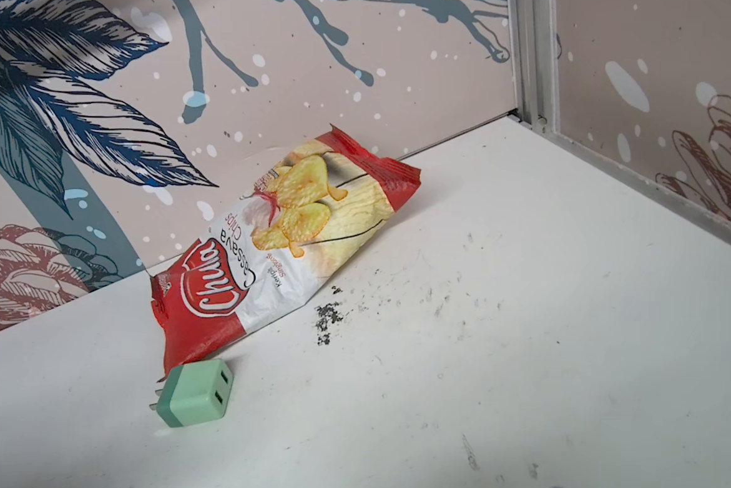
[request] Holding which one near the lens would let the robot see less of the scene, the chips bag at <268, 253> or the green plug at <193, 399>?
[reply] the chips bag
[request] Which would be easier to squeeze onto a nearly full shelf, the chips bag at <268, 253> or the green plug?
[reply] the green plug
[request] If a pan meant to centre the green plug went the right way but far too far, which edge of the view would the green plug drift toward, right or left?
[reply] right
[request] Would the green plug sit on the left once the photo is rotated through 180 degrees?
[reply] no
